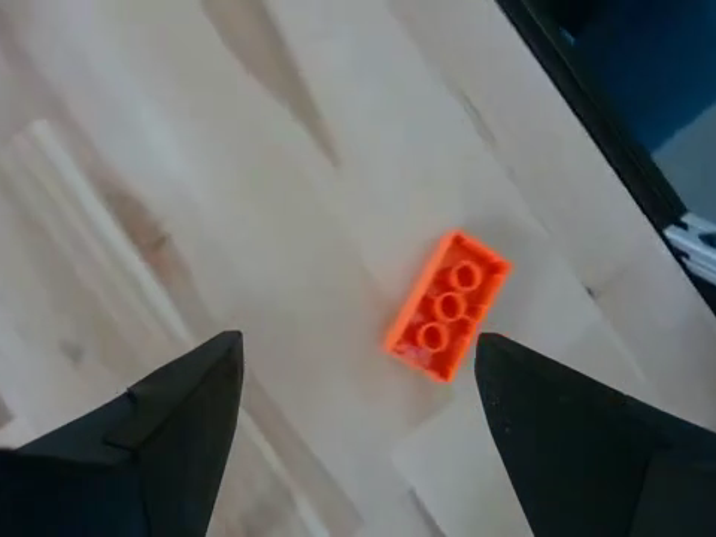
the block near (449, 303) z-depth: 232mm
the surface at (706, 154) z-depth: 304mm
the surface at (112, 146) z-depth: 233mm
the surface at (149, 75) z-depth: 238mm
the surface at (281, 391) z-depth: 241mm
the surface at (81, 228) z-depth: 228mm
